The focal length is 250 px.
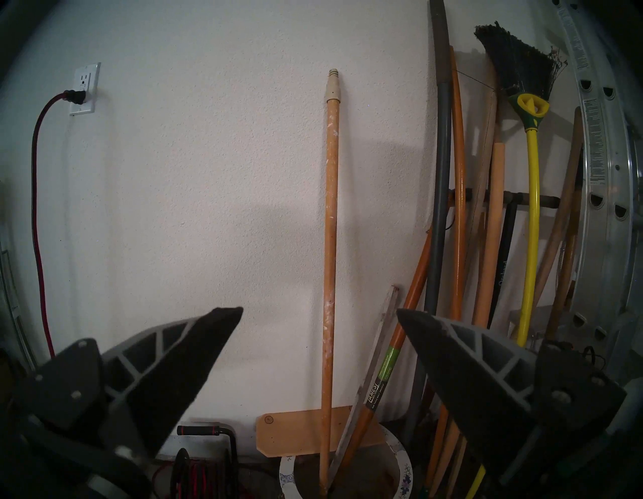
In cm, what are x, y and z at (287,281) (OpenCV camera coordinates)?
(-7.9, 8.2, 59.3)

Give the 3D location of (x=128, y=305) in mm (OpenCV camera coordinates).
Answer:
(-464, 140, 536)

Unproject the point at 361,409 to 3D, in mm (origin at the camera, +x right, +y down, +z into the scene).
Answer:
(111, 432, 617)

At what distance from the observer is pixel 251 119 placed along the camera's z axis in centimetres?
47.6

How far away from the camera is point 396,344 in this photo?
59.0 cm

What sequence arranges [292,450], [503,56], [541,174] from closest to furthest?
[503,56] < [292,450] < [541,174]

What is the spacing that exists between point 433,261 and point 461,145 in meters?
0.267

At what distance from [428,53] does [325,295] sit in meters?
0.602

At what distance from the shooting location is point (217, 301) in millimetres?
575

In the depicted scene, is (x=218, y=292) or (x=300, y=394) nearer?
(x=218, y=292)

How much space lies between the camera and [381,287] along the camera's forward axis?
649mm

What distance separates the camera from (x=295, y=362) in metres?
0.669

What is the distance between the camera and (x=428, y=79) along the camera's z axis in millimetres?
514

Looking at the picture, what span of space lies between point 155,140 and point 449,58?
2.150 ft

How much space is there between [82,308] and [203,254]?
36.7cm

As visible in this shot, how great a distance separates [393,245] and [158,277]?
57.4 centimetres

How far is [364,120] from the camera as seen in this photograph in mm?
518

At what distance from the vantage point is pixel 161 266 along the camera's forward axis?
0.526 m

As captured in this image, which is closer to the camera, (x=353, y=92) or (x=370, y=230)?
(x=353, y=92)

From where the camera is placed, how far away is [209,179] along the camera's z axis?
1.620 feet

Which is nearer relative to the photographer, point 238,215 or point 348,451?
point 238,215

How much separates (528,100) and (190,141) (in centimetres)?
75.5

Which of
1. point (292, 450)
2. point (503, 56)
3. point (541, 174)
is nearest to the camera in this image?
point (503, 56)
